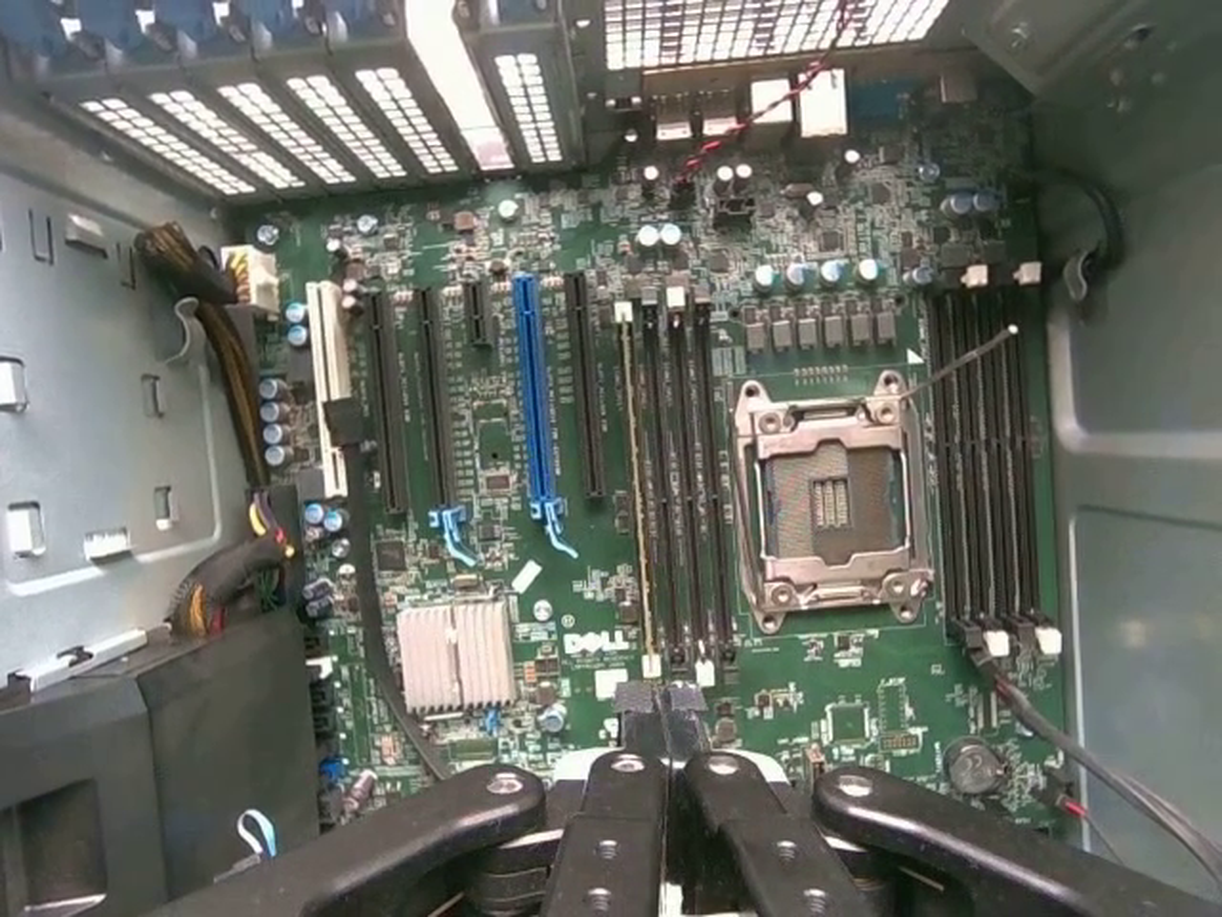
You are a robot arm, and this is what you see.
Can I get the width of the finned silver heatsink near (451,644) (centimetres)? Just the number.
4.5
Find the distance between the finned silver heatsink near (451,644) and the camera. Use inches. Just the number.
12.2
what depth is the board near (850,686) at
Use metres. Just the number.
0.313
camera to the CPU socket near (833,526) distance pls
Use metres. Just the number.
0.307
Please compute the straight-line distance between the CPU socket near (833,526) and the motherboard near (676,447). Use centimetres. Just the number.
7.2
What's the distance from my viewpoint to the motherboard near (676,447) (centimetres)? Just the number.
30.9
